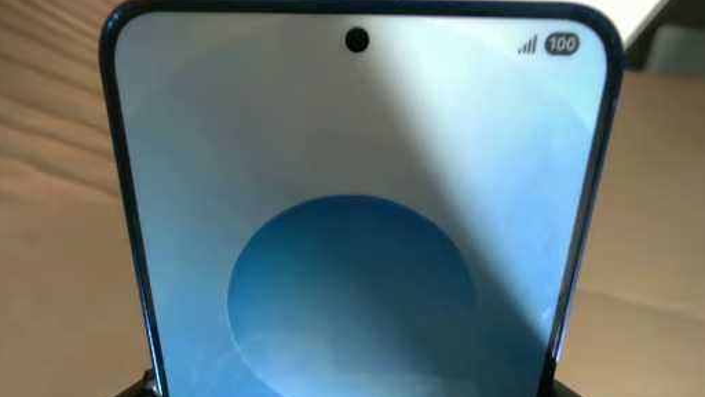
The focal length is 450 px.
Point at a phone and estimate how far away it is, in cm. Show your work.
Location: (360, 138)
Edge pixels: (132, 245), (581, 245)
Span in the image = 581 − 132 = 449 px
Physical span ≈ 7.5 cm
Depth = focal length × physical span ÷ span in the image = 450 × 7.5 ÷ 449 = 7.5 cm
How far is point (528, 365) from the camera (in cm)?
8.2
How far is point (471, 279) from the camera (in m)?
0.08
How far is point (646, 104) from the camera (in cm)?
79.5
